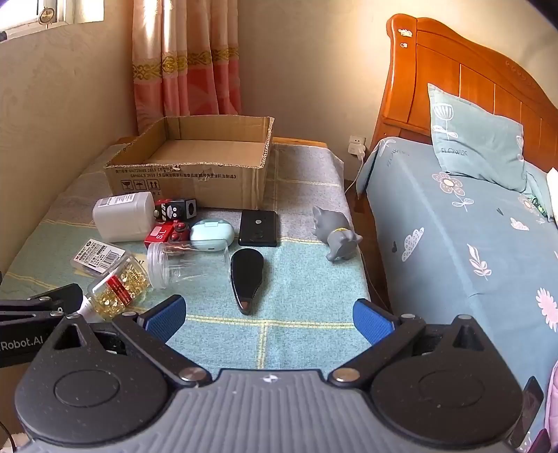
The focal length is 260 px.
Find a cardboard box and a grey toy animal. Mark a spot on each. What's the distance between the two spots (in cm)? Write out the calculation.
Cardboard box: pixel (204, 166), depth ≈ 33.1 cm
Grey toy animal: pixel (332, 228), depth ≈ 32.6 cm
Difference in the image plane ≈ 18.8 cm
Depth difference = 33.1 - 32.6 = 0.5 cm
Distance = √(difference in the image plane² + depth difference²) = √(18.8² + 0.5²) = 18.8 cm
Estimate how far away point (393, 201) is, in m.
0.868
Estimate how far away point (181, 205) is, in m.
0.336
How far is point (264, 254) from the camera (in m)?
0.333
